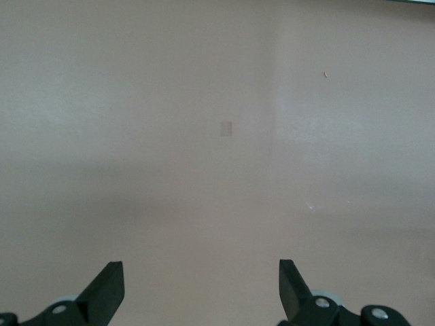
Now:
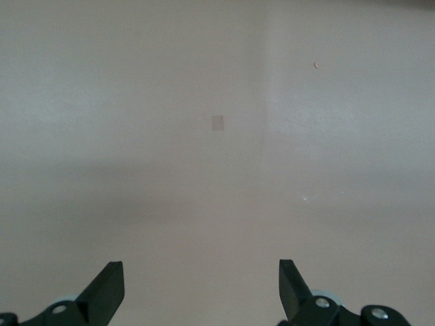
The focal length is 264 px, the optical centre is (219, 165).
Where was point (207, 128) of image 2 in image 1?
[215, 134]
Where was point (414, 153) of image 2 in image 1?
[422, 164]
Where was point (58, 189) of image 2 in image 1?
[63, 190]
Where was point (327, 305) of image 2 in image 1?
on the gripper
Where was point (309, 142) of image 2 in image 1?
[317, 151]
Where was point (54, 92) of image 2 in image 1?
[64, 93]
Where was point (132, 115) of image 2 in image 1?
[140, 118]
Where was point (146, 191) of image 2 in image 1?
[152, 195]
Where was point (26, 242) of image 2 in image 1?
[30, 243]
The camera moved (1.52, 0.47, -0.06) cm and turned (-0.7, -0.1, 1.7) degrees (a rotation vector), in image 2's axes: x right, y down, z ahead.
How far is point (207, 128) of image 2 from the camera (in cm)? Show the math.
Same point in image 1: (215, 134)
Lens distortion: small
Corrected for the turn = (215, 134) rotated by (0.7, 0.1, -1.7) degrees = (214, 131)
Parallax in x = 214 - 207 = 7 px, too small to triangulate
Estimated depth ≈ 53.4 cm
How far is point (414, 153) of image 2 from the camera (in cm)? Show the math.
Same point in image 1: (422, 164)
Lens distortion: small
Corrected for the turn = (422, 164) rotated by (0.7, 0.1, -1.7) degrees = (423, 155)
Parallax in x = 423 - 414 = 9 px, too small to triangulate
Estimated depth ≈ 55.5 cm
